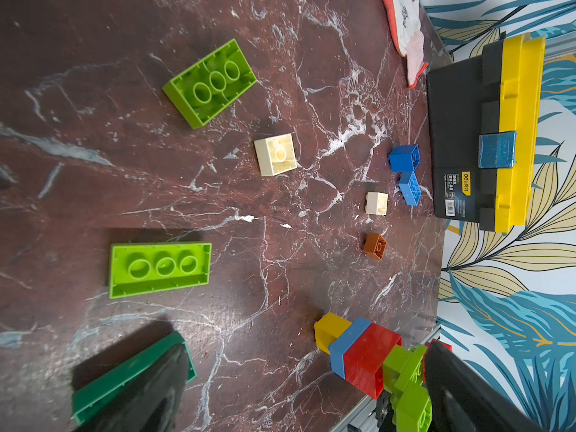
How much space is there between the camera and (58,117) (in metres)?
0.15

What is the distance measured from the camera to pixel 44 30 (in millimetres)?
144

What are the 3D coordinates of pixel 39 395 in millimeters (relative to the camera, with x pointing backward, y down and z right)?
(-156, 100, -147)

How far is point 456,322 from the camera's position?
0.70 metres

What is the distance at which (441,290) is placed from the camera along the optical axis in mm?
738

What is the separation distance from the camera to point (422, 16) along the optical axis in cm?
46.2

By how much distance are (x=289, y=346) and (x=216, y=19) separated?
31.8 centimetres

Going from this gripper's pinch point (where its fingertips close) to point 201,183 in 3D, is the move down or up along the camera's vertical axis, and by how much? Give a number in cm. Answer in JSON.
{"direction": "up", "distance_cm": 7.5}

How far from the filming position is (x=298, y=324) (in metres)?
0.30

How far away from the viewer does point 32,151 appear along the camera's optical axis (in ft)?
0.48

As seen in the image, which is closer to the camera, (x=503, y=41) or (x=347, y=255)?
(x=347, y=255)

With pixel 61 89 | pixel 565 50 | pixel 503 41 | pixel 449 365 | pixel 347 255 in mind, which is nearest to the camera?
pixel 449 365

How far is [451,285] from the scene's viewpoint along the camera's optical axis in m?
0.72

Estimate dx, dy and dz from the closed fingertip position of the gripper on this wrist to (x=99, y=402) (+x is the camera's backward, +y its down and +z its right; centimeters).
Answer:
(-6.2, 5.7, -12.2)

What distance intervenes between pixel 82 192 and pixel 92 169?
0.048 feet

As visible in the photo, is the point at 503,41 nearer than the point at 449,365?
No

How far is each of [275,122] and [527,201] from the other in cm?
56.1

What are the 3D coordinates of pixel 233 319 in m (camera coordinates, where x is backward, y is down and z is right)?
(-0.239, 0.094, -0.051)

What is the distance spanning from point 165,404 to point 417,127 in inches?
22.43

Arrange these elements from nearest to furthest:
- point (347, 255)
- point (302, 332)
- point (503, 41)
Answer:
1. point (302, 332)
2. point (347, 255)
3. point (503, 41)

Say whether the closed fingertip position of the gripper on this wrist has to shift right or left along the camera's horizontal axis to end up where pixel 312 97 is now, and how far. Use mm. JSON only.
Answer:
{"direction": "right", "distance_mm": 22}

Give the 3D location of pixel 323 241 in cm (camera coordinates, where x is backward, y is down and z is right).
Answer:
(-32.0, 3.1, 4.9)

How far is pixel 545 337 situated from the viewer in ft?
1.83

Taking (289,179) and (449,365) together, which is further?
(289,179)

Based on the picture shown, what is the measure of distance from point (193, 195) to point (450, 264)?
2.617 ft

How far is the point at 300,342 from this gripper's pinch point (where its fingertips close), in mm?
231

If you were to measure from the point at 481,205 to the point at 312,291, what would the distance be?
463 mm
